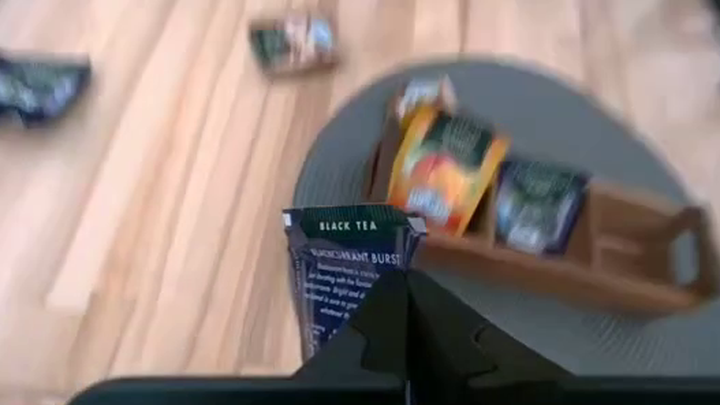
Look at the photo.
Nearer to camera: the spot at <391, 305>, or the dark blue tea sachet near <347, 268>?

spot at <391, 305>

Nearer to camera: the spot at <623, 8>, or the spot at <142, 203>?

spot at <142, 203>

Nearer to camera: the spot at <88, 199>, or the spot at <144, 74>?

spot at <88, 199>

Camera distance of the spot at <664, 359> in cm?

32.7

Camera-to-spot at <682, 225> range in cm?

33.1

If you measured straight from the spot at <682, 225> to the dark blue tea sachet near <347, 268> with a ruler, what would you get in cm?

32.8

